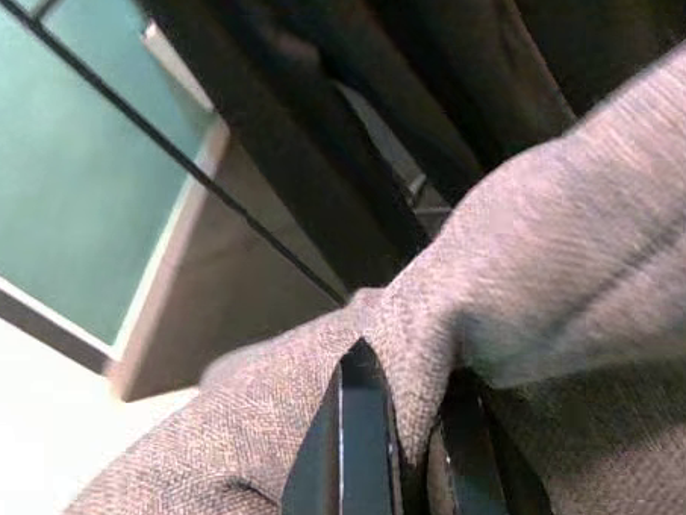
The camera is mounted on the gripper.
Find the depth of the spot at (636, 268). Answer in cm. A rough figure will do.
6 cm

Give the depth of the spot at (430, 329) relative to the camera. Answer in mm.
81 mm

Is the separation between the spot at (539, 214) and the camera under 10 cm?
yes

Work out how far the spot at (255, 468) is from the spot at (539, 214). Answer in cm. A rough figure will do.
7 cm

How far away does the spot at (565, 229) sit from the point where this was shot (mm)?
68 mm

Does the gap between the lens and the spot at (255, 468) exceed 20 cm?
no

